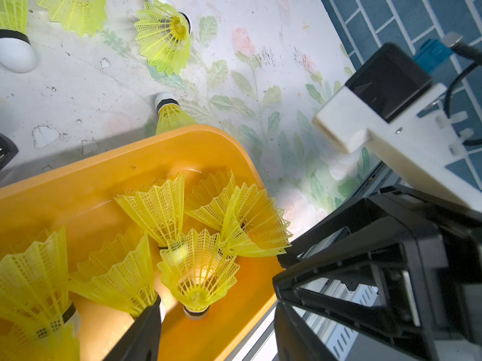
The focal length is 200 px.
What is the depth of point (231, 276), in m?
0.17
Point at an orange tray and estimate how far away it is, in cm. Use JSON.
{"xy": [66, 197], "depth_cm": 14.7}
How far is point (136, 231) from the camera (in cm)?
19.0
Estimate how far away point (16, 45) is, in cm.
16.9
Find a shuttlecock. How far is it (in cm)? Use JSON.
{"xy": [162, 26], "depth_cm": 24.2}
